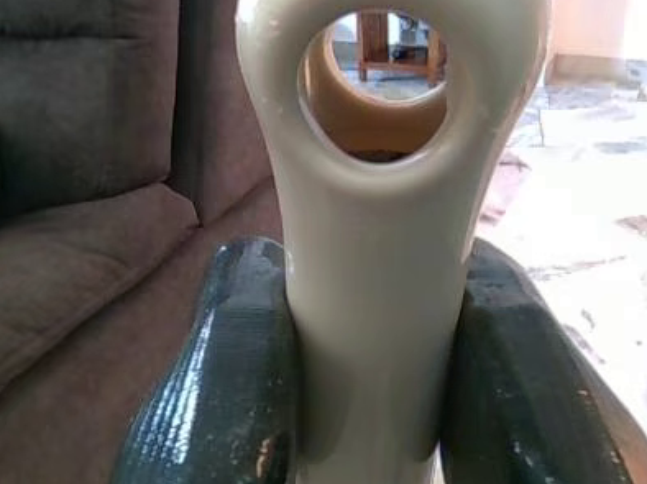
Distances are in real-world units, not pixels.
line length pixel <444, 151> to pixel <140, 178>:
30 inches
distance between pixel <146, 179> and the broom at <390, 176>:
30 inches
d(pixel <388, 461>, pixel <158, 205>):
29 inches
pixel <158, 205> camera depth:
31 inches
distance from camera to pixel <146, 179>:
32 inches
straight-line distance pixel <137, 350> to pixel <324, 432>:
28 inches
